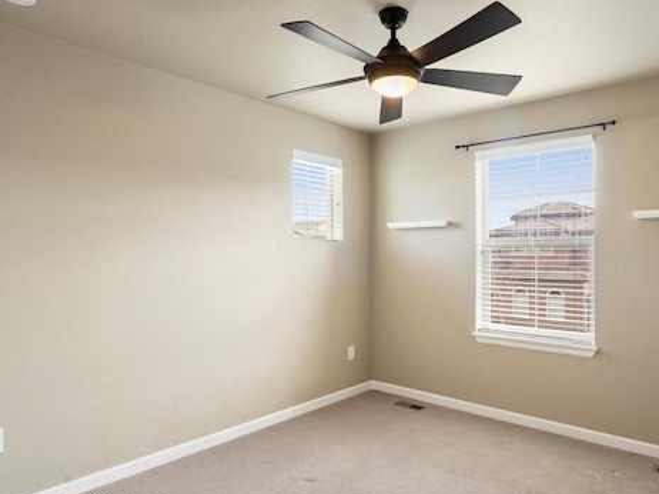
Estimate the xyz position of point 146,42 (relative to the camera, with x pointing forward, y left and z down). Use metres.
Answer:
(2.84, 1.04, -1.17)

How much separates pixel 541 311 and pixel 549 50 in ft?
6.44

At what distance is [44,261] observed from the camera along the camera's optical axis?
9.18ft

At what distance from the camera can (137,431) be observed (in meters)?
3.16

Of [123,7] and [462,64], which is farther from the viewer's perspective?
[462,64]

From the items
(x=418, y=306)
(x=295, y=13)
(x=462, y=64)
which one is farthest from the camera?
(x=418, y=306)

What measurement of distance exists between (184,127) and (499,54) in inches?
83.9

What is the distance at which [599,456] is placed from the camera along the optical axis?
3135mm

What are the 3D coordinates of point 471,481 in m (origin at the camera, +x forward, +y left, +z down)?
(2.86, -0.87, 1.43)

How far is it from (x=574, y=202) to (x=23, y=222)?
3600 mm

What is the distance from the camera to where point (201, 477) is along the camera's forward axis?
3029mm

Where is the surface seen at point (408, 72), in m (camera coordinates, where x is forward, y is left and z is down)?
(2.21, -0.37, -0.81)

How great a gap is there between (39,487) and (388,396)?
2865 millimetres

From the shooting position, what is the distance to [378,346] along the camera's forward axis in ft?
15.9

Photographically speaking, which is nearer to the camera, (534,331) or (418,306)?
(534,331)

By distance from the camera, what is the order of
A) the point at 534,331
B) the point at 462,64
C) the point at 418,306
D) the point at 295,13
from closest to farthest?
the point at 295,13 < the point at 462,64 < the point at 534,331 < the point at 418,306

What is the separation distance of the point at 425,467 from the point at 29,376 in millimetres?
2392

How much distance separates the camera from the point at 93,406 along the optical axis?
2.96 metres

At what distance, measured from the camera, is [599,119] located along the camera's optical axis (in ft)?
11.1

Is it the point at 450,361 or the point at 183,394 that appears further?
the point at 450,361

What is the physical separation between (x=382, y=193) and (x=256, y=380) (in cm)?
216

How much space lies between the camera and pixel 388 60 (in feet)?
7.21

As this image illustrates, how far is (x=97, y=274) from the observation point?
3002 millimetres
